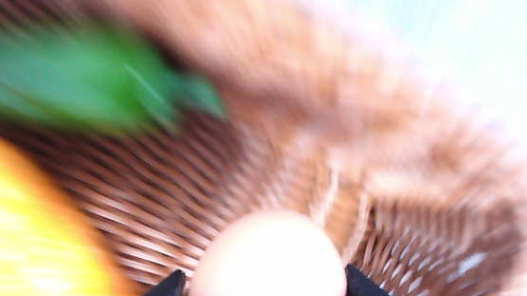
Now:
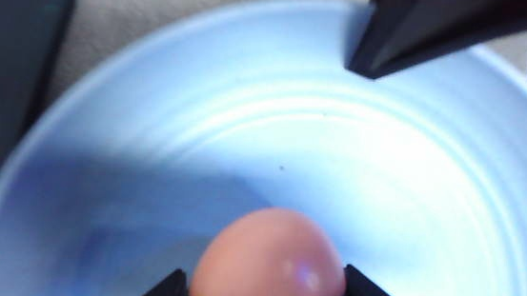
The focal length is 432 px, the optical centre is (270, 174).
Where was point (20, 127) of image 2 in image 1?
out of view
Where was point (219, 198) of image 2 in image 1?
out of view
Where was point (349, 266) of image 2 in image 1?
on the gripper
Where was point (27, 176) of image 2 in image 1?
out of view
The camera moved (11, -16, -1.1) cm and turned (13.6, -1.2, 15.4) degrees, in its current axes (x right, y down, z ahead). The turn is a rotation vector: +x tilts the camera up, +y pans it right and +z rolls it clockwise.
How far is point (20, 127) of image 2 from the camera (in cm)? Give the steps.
Same point in image 1: out of view, so can't triangulate
Depth ≈ 20.3 cm
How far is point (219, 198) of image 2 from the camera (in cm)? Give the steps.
Same point in image 1: out of view, so can't triangulate
Depth ≈ 17.1 cm
